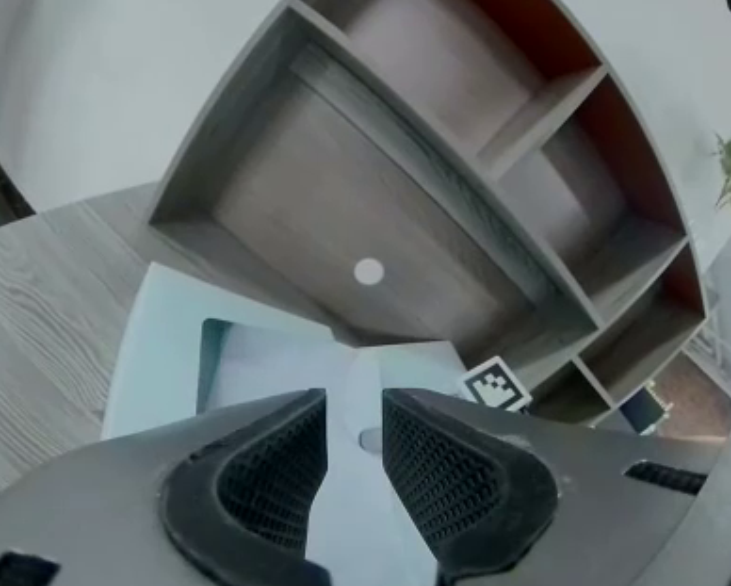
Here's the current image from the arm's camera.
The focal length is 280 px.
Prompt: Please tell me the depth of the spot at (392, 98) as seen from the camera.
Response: 28.6 centimetres.

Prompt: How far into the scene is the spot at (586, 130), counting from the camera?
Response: 35.5 centimetres.

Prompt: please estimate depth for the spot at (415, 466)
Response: 9.9 centimetres.

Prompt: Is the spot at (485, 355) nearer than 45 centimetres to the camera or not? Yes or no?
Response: No.

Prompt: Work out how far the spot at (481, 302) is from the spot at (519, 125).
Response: 31.2 centimetres.

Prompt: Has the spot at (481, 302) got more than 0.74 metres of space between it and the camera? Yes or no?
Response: No.

